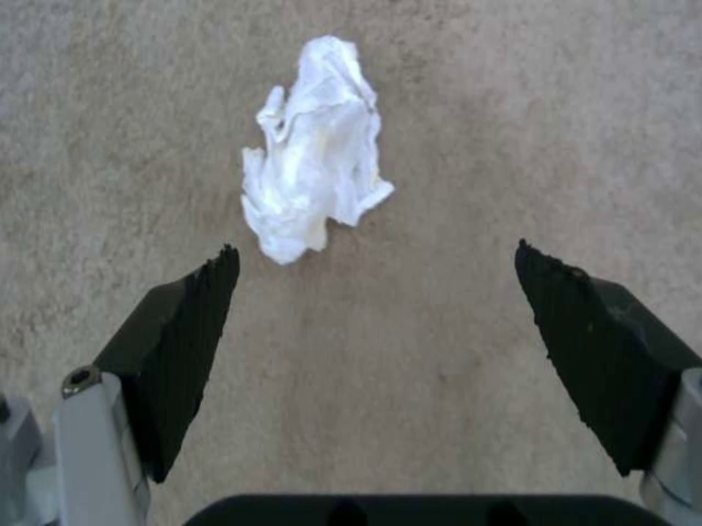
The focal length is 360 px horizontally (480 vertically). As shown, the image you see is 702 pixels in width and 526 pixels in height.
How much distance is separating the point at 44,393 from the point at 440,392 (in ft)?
0.762

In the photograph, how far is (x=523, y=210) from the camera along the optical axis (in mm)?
249

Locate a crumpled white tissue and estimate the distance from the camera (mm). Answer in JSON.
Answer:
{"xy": [314, 145], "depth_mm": 209}

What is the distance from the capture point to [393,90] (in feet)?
0.838

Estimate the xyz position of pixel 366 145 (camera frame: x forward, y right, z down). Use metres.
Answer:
(0.239, 0.010, -0.059)

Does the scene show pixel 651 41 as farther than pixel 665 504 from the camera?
Yes

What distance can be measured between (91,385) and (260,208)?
0.137 m

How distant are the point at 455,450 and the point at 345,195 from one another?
0.452ft

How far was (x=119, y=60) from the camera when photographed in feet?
0.794

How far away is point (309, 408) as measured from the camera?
21.6 centimetres

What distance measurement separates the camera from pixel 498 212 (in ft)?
0.811

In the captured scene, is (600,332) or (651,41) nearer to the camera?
(600,332)

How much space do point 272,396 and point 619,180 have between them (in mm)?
270

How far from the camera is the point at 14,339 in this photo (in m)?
0.207

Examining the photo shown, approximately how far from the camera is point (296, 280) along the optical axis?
227mm

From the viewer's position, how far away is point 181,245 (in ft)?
0.737

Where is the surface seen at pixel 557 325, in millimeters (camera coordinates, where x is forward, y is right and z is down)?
(105, 60, 14)

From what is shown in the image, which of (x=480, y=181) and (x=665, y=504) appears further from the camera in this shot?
(x=480, y=181)
